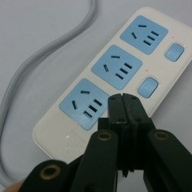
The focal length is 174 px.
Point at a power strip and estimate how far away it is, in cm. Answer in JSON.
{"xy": [120, 75], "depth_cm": 15.0}
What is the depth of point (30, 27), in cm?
21.4
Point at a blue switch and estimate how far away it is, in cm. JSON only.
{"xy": [147, 87], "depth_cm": 14.5}
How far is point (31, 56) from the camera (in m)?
0.192
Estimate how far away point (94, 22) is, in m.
0.208
